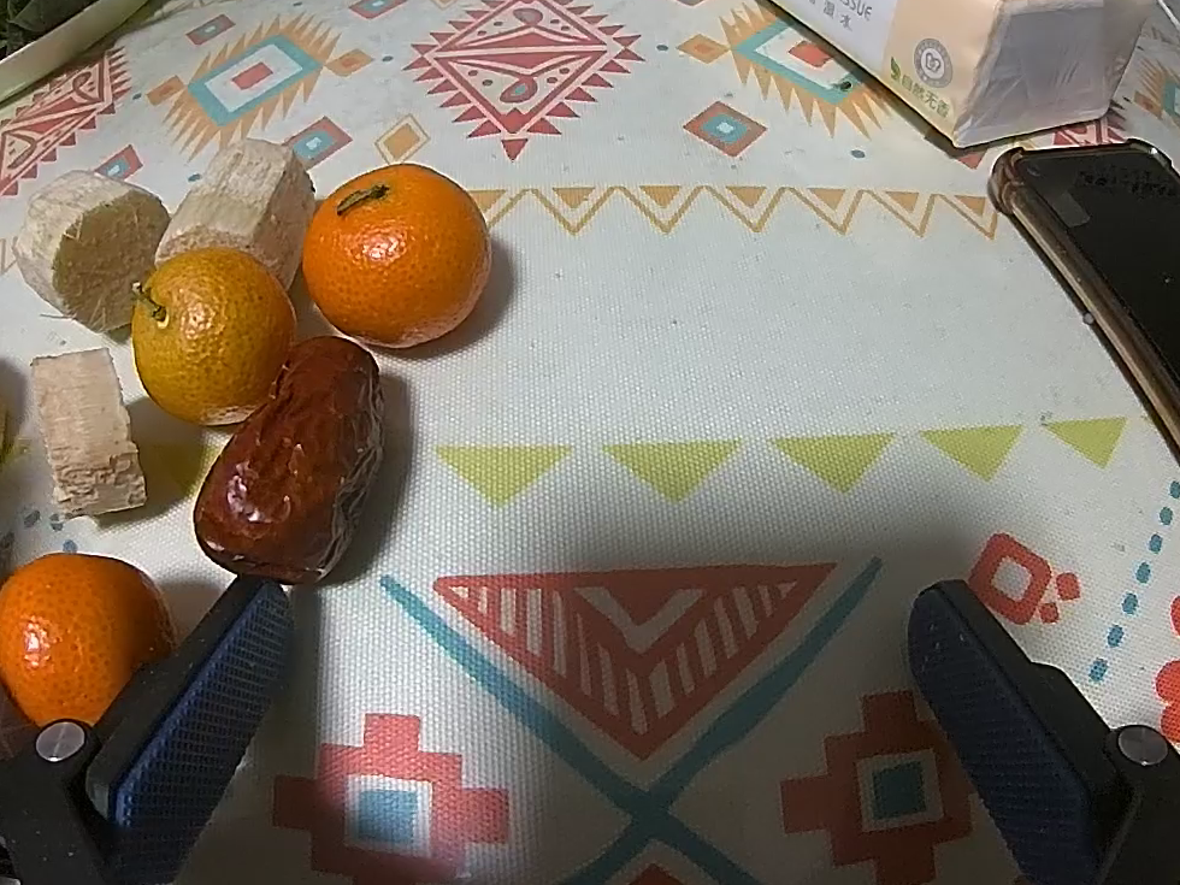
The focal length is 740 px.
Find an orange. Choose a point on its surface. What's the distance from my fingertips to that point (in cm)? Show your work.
Where the fingertips would meet: pixel (605, 574), depth: about 12.9 cm
Orange: pixel (394, 248), depth: about 12.3 cm
Forward = object depth - fingertip depth = 12.3 - 12.9 = -0.6 cm
Right of the fingertips: about -3.6 cm
Down from the fingertips: about -5.8 cm
Straight-line distance = sqrt(forward^2 + right^2 + down^2) = sqrt((-0.6)^2 + (-3.6)^2 + (-5.8)^2) = 6.9 cm
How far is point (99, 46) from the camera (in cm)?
23.9
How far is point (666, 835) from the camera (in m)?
0.092
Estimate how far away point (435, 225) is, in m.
0.126
